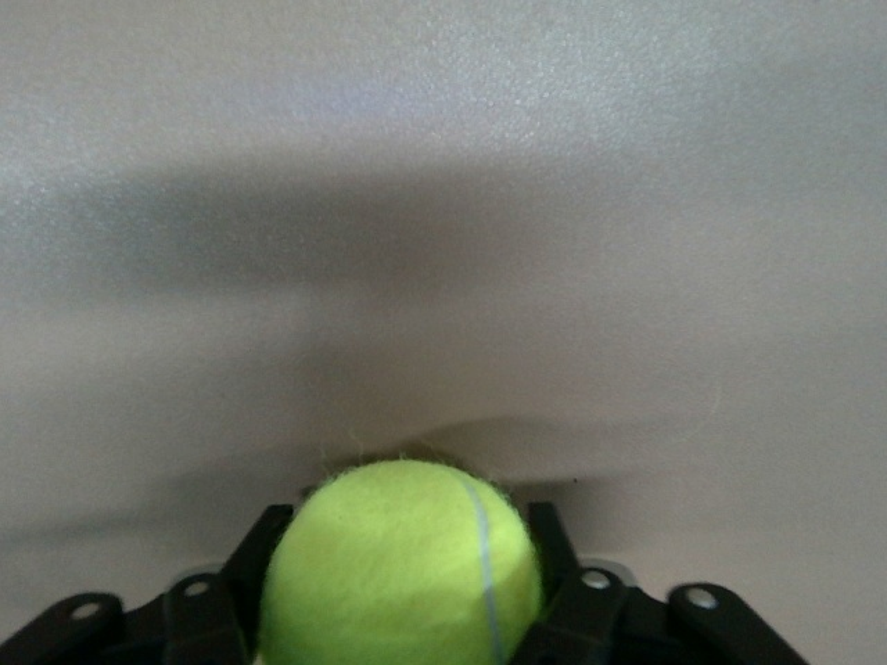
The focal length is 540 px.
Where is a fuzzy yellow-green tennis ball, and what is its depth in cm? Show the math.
Position in the image: (405, 564)
Edges: (270, 562), (537, 562)
Apparent size = 537 - 270 = 267 px
Actual size ≈ 5.9 cm
Depth = focal length × actual size / apparent size = 540 × 5.9 / 267 = 11.9 cm
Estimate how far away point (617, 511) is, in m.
0.16
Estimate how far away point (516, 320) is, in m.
0.14
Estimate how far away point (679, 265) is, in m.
0.13
